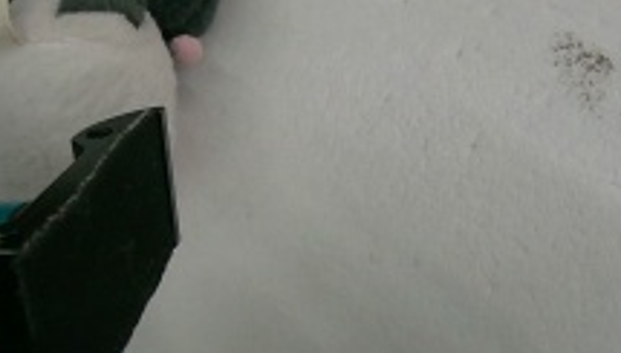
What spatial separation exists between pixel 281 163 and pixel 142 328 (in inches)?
2.14

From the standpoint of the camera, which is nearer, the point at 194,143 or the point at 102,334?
the point at 102,334

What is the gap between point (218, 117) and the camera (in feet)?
0.61

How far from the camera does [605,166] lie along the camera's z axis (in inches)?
6.45

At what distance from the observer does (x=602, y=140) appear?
168 mm

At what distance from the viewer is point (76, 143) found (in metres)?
0.09

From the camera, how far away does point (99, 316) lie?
8.1cm

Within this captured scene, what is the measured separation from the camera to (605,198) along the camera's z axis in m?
0.16

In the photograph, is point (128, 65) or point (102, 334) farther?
point (128, 65)

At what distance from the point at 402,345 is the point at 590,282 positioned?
48 mm

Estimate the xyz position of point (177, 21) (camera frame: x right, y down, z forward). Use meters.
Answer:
(-0.036, -0.042, 0.172)

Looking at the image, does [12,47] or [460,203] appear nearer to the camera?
[12,47]

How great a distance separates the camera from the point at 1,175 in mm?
136

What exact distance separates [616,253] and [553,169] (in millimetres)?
27

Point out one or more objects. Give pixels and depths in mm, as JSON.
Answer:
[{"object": "toy", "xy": [76, 15], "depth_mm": 140}]

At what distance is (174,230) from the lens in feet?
0.35

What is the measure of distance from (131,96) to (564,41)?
0.421ft

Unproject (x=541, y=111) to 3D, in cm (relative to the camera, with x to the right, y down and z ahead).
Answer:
(6.6, -1.9, 17.5)
